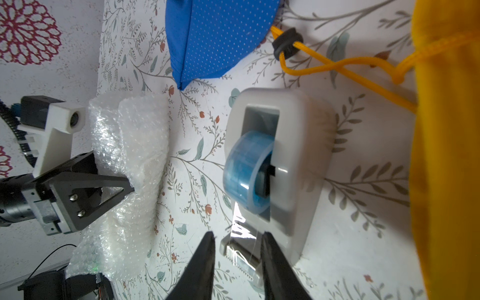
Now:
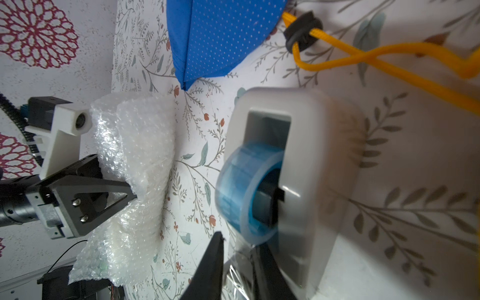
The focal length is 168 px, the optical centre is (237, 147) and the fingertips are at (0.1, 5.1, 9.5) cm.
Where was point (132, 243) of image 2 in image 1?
[128, 236]
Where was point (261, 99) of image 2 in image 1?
[256, 97]
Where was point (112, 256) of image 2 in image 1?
[108, 250]
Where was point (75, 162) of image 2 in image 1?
[67, 161]
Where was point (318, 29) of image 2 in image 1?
[299, 42]
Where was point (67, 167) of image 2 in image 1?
[61, 165]
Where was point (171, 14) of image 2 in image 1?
[171, 21]
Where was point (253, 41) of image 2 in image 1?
[246, 49]
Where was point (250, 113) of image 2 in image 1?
[247, 108]
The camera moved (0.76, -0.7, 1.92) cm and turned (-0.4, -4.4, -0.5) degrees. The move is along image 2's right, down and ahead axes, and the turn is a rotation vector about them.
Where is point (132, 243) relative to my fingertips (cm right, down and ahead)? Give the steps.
Match in image 1: (128, 236)
Lens distortion: small
Without the rotation = (128, 236) rotated by (0.4, 4.4, 0.5) degrees = (145, 230)
Parallax in x = 145 - 132 = 13 px
Pixels from centre = 145 - 237 = -92 px
Depth = (focal length × move right - pixels from centre × move ahead) / parallax = (168 × 0.76 - (-92) × 1.92) / 13 = (127.68 - (-176.64)) / 13 = 304.32 / 13 = 23.4 cm
Right of the camera ≈ -14.7 cm
Down from the camera ≈ 12.5 cm
Offset = (right, down, depth) - fingertips = (-14.7, 12.5, 23.4) - (0.1, 5.1, 9.5) = (-14.8, 7.4, 13.9) cm
If I closed now, would that point be between the fingertips? no
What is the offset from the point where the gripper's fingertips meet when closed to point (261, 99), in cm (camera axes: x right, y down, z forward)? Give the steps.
Match in image 1: (256, 97)
Lens distortion: small
Without the rotation = (256, 97) rotated by (0.4, 4.4, 0.5) degrees = (270, 95)
Parallax in x = 270 - 261 = 9 px, too small to triangulate
Depth ≈ 7.6 cm
Right of the camera ≈ 1.1 cm
Down from the camera ≈ -2.0 cm
Offset = (right, down, depth) - fingertips = (1.1, -2.0, 7.6) - (0.1, 5.1, 9.5) = (1.0, -7.1, -1.9) cm
If I closed now, would that point be between the fingertips? no
